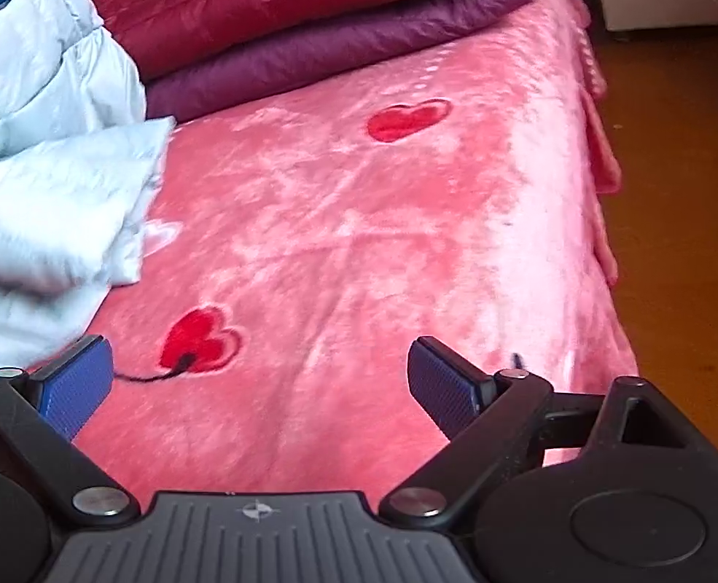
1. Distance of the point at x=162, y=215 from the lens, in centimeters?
around 31.0 cm
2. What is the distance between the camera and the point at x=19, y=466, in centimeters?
around 6.3 cm
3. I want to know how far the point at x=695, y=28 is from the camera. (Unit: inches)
around 46.1 in
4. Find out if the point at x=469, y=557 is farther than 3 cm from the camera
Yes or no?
yes
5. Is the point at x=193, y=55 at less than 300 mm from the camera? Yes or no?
no
